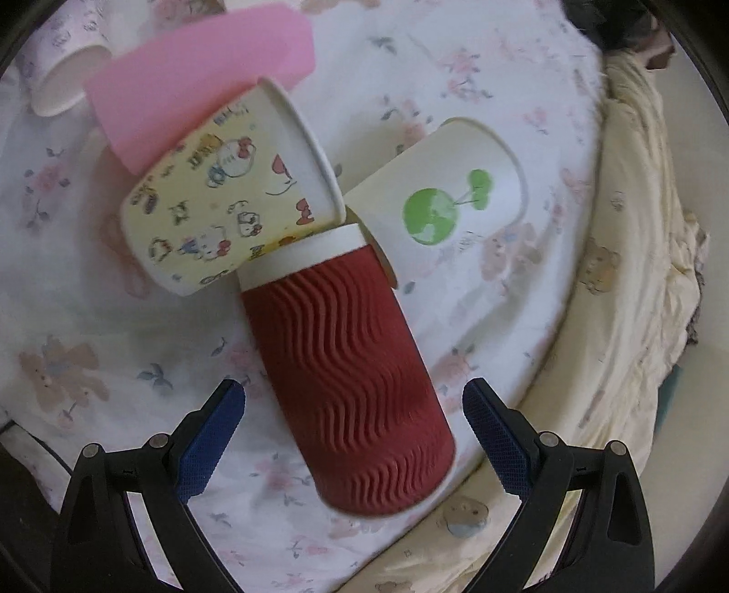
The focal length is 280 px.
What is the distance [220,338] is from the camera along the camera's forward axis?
5.56 inches

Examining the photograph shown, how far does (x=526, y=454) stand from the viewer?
0.198 ft

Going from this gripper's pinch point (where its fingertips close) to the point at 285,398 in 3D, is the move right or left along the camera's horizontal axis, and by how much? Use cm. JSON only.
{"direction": "left", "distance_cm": 3.0}

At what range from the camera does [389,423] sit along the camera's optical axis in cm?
10.4

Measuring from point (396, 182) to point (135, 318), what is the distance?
0.148 m

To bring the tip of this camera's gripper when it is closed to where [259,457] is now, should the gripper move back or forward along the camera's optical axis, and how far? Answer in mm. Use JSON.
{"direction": "forward", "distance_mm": 33}

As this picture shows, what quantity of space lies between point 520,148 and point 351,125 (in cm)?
15.8

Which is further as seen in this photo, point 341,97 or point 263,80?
point 341,97

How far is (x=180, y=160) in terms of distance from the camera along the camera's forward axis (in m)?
0.069

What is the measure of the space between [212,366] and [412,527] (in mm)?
263

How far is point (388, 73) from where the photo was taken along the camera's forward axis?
0.442 ft

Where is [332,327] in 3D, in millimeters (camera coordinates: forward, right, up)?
(98, -7, -8)

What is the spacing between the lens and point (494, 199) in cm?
11.0

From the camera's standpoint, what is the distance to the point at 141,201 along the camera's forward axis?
0.070 metres

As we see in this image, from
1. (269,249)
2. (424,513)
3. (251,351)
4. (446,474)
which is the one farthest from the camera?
(424,513)

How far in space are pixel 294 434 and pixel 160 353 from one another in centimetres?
8.7

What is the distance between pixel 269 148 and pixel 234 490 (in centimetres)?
21.1

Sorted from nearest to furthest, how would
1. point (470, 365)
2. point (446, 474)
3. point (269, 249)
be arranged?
point (269, 249) < point (446, 474) < point (470, 365)

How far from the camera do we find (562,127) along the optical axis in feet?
0.652

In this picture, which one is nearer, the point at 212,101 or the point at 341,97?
the point at 212,101

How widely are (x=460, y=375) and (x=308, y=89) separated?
0.213 meters

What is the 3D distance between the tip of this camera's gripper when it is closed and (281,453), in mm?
90

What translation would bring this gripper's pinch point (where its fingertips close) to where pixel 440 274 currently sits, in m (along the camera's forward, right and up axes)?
(0.053, 0.058, 0.056)

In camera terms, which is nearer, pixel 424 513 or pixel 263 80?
pixel 263 80

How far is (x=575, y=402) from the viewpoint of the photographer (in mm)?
190

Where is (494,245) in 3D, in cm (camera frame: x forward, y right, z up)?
(19.6, 11.0, 4.5)

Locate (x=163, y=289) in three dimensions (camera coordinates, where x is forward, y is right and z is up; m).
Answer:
(0.121, -0.098, 0.007)
